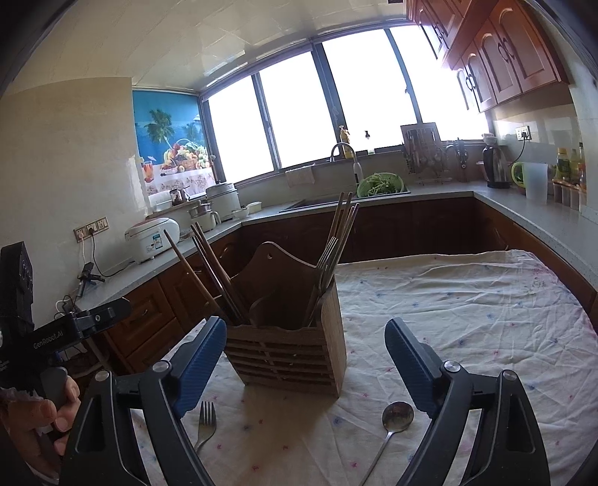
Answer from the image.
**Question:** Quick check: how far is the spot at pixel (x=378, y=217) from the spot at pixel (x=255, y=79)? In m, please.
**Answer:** My estimate is 1.816 meters.

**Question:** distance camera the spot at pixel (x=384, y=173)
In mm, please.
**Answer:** Depth: 1380 millimeters.

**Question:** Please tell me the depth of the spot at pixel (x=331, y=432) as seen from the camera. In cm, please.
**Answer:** Estimated at 19.5 centimeters.

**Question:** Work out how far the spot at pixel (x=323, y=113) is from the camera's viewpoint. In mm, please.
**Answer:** The depth is 1688 millimeters.

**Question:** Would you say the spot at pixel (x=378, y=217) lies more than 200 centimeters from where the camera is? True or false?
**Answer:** False.

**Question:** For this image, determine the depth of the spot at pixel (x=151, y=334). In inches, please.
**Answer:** About 33.0 inches from the camera.

